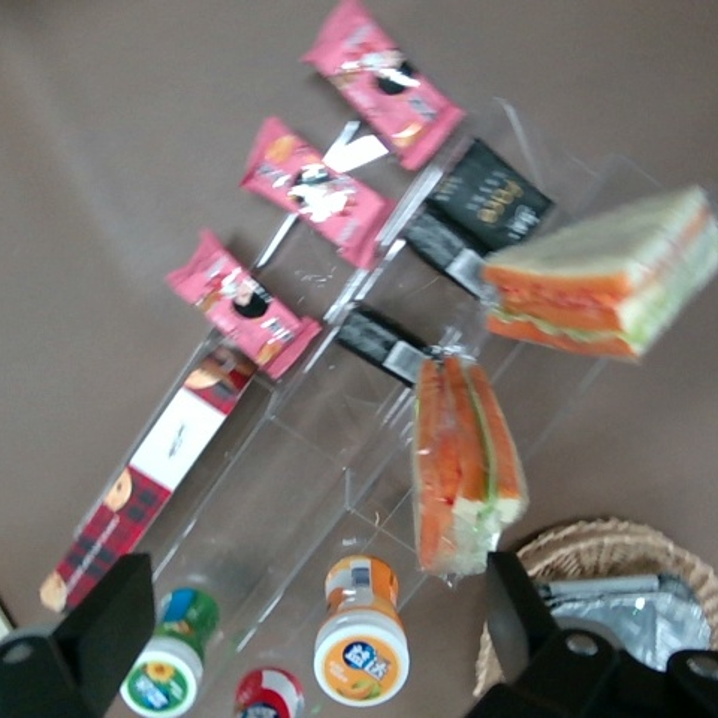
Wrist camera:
Does a rightward nudge carry the sandwich at (609, 278) toward the centre or away from the centre of the image?
away from the centre
If a cover slid in from the right edge of the image, would the sandwich at (609, 278) be hidden before or after the larger wedge at (464, 464)?
before
